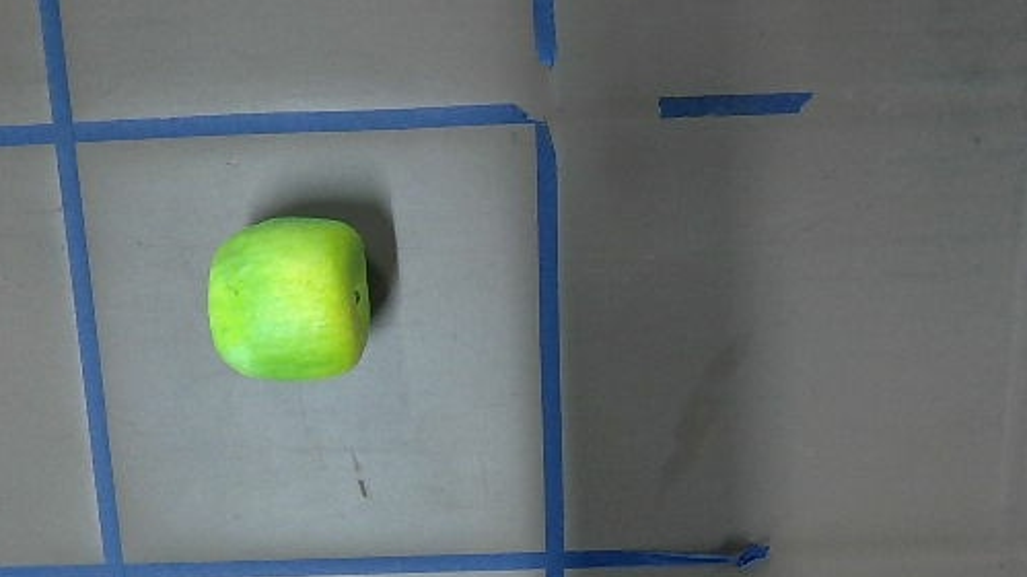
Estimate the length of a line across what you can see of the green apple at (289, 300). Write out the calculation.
Actual span ≈ 7.3 cm
Opposite edges: (289, 217), (289, 378)
Span in pixels = 378 - 217 = 161 px
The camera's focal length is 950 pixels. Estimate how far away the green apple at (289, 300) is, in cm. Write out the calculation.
Depth = focal length * actual span / span in pixels = 950 * 7.3 / 161 = 43.1 cm
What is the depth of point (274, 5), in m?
0.461
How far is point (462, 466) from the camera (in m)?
0.507
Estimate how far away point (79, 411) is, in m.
0.505
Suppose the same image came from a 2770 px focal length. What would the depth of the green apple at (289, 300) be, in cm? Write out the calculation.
Depth = focal length * actual span / span in pixels = 2770 * 7.3 / 161 = 125.6 cm
